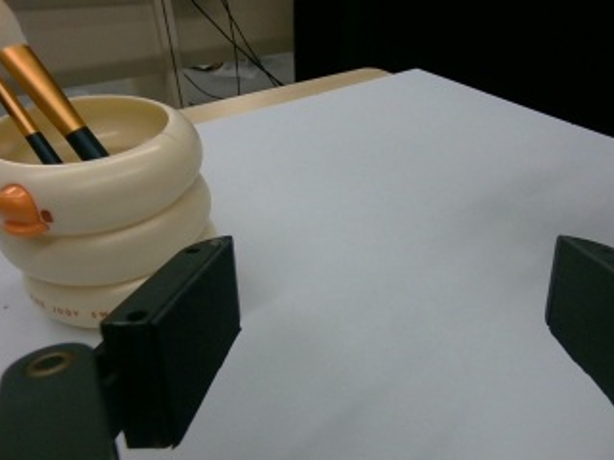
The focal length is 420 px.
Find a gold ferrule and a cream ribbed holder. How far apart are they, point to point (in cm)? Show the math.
Gold ferrule: pixel (66, 119), depth ≈ 22.4 cm
Cream ribbed holder: pixel (96, 217), depth ≈ 20.9 cm
Offset in the image plane ≈ 6.0 cm
Depth offset = 22.4 − 20.9 = 1.5 cm
Distance = √(offset in the image plane² + depth offset²) = √(6.0² + 1.5²) = 6.2 cm
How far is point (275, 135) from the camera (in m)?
0.528
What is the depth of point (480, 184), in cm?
34.8
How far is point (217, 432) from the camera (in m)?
0.218
